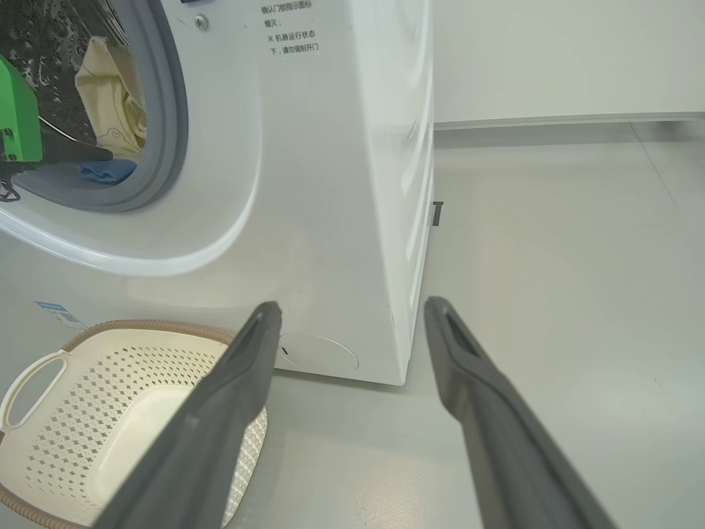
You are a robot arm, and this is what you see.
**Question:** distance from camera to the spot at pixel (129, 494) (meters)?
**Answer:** 0.055 m

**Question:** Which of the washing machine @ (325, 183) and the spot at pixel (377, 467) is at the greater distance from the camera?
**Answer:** the spot at pixel (377, 467)

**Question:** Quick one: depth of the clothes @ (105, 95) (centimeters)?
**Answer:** 41.6 cm

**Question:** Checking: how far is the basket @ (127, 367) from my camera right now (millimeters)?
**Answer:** 537 mm

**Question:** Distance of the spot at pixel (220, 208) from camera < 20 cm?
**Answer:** no

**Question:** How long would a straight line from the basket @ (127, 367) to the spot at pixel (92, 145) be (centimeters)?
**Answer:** 31.6 cm

